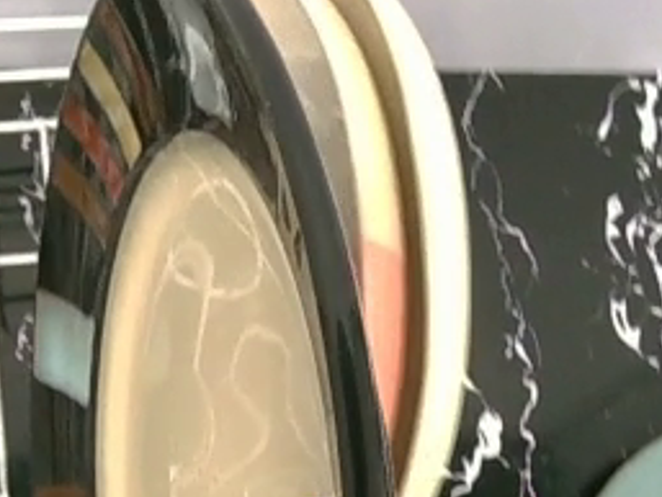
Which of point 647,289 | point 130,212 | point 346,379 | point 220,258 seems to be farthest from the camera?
point 647,289

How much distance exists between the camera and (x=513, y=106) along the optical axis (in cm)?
51.3

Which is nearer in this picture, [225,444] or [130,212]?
[225,444]

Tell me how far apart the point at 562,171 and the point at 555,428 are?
0.13 m

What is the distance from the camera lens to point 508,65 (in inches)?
20.31

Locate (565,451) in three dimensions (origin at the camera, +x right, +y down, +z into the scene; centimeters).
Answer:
(10.6, 9.2, 44.7)

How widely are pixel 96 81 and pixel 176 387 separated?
70 mm

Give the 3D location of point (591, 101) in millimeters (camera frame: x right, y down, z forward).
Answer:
(132, -73, 521)

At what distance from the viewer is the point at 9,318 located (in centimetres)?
43.5

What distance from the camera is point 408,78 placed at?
261mm

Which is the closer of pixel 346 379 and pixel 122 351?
pixel 346 379

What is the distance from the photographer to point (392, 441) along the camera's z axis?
0.26 metres

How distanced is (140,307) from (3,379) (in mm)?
212

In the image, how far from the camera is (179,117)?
0.20 meters

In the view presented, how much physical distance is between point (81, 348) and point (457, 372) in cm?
9.6

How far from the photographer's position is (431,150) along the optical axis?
255mm

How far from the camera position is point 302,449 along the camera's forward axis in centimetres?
18.3
